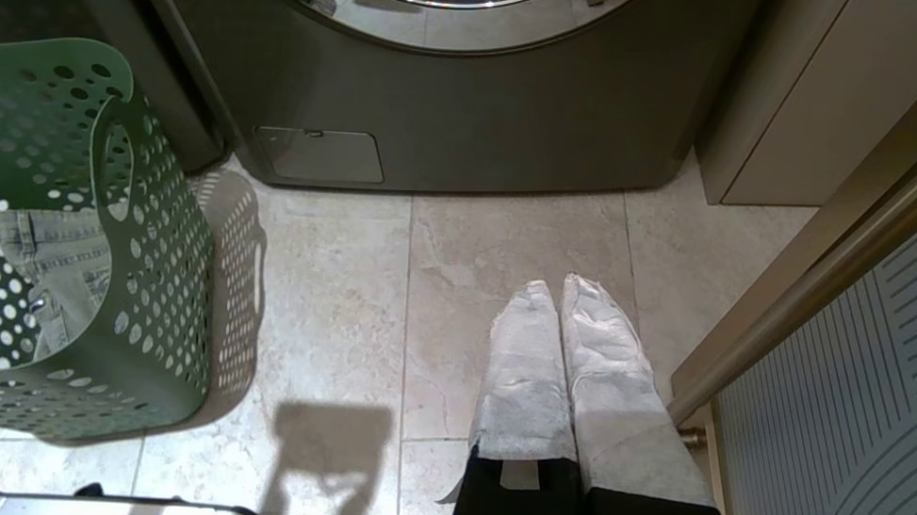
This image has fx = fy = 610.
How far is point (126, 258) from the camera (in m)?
0.573
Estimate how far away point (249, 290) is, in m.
0.871
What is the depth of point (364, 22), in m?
0.642
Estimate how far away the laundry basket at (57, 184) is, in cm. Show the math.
Real span ≈ 44.8 cm
Endpoints: (57, 40), (57, 438)
Span in pixels = 438 - 40 = 398 px
Depth = focal length · real span / span in pixels = 610 · 44.8 / 398 = 68.7 cm
